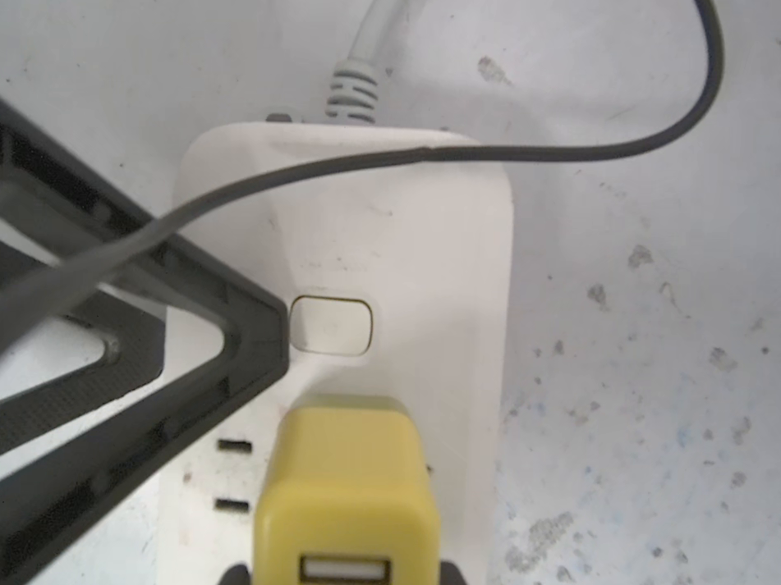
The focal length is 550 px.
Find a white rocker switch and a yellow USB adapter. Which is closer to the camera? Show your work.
White rocker switch: at (331, 326), depth ~ 11.6 cm
Yellow USB adapter: at (341, 494), depth ~ 7.4 cm
Comparison: 7.4 < 11.6
Closer to the camera: yellow USB adapter
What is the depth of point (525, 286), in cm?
14.1
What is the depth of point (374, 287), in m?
0.115
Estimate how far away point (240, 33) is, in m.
0.145
